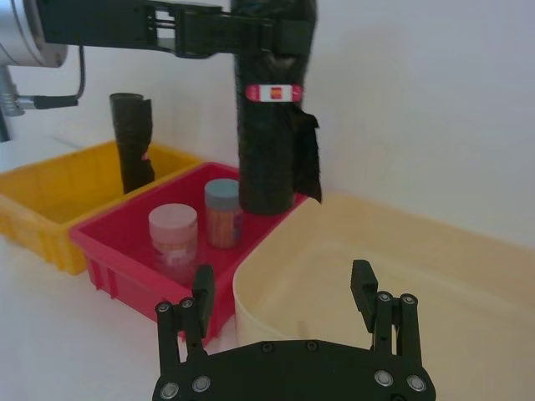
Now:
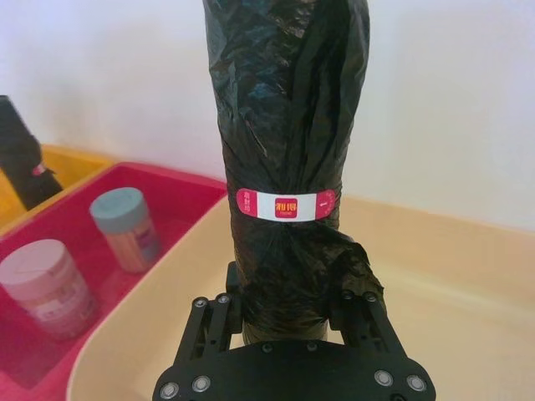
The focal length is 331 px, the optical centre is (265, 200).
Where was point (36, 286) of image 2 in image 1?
[177, 234]
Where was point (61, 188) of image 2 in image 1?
[154, 175]
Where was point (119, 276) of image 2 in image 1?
[206, 250]
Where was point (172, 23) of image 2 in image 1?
hidden
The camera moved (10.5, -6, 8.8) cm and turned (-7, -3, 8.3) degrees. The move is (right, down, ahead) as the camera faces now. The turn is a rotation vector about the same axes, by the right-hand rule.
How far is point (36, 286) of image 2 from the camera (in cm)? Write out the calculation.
Match in image 1: (177, 234)
Lens distortion: small
Without the rotation = (177, 234) rotated by (7, 3, -8.3) degrees = (199, 204)
Shift in x = 199 - 36 = 163 px
Pixels from centre = 199 - 265 = -66 px
Depth = (focal length × move right - pixels from centre × move ahead) / shift = (331 × 10.5 - (-66) × 8.8) / 163 = (3475.5 - (-580.8)) / 163 = 4056.3 / 163 = 24.9 cm
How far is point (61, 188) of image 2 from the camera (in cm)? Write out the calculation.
Match in image 1: (154, 175)
Lens distortion: small
Without the rotation = (154, 175) rotated by (7, 3, -8.3) degrees = (166, 150)
Shift in x = 166 - 61 = 105 px
Pixels from centre = 166 - 265 = -99 px
Depth = (focal length × move right - pixels from centre × move ahead) / shift = (331 × 10.5 - (-99) × 8.8) / 105 = (3475.5 - (-871.2)) / 105 = 4346.7 / 105 = 41.4 cm
